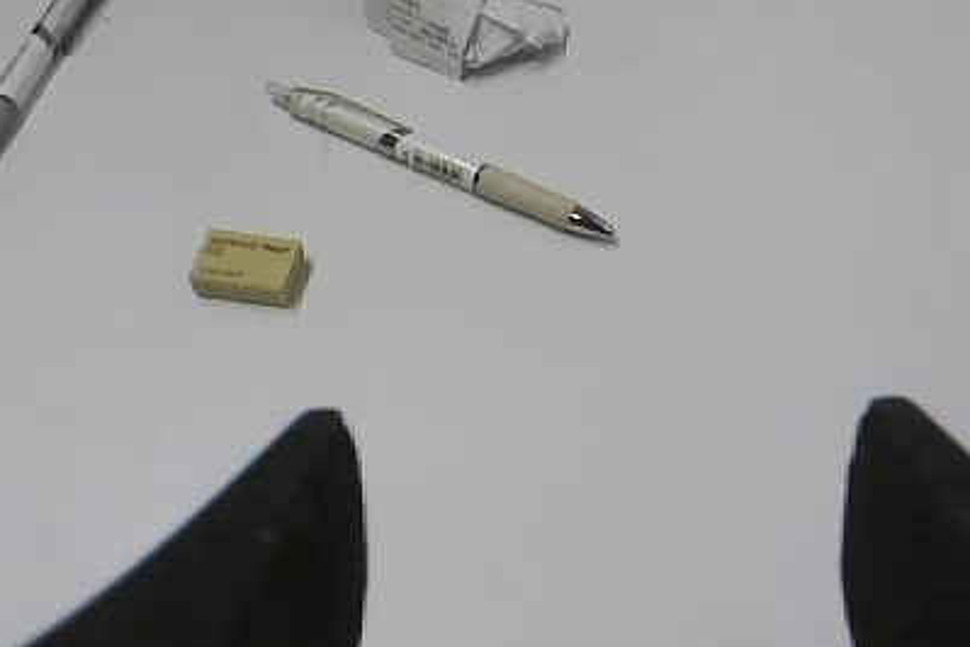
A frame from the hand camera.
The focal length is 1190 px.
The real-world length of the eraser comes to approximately 4 cm.
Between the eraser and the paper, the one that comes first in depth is the eraser.
